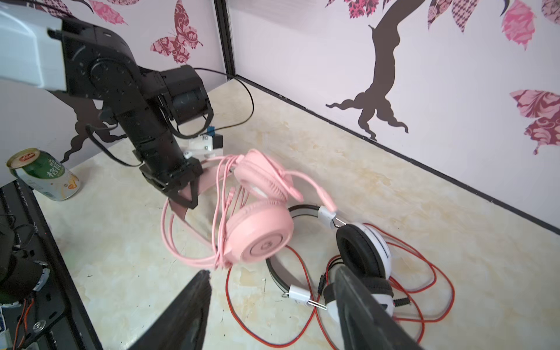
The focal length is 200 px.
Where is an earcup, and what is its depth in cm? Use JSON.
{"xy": [259, 227], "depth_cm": 25.4}
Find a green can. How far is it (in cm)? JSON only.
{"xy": [45, 174], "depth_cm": 42.2}
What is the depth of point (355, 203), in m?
0.47
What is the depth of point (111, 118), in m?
0.25
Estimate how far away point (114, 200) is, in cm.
47.7
